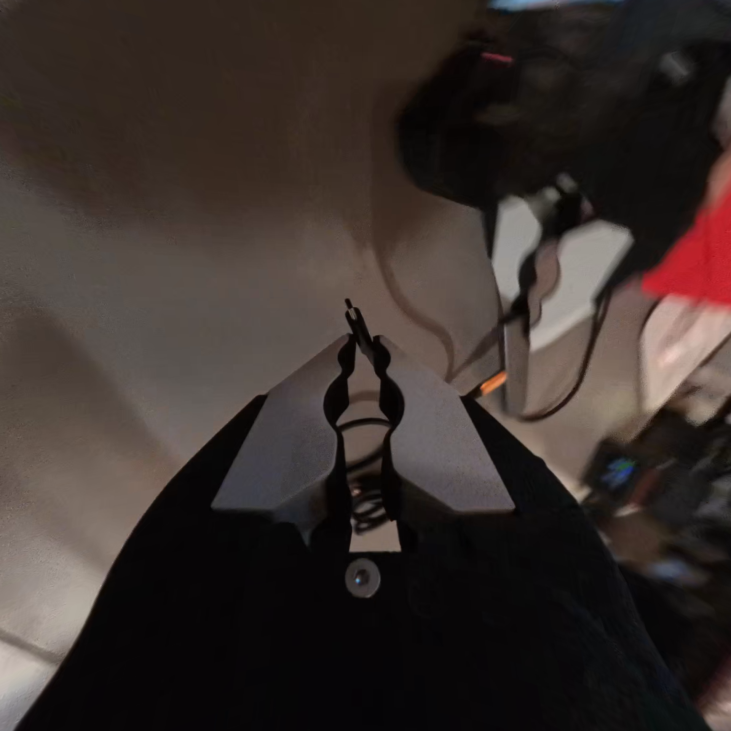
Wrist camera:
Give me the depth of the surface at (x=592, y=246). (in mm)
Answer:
142 mm, roughly.
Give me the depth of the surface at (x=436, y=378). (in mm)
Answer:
104 mm, roughly.
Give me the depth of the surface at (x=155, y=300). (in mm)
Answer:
140 mm, roughly.
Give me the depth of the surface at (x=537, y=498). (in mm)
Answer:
66 mm, roughly.
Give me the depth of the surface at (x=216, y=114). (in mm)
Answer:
127 mm, roughly.
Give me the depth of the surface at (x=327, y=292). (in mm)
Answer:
174 mm, roughly.
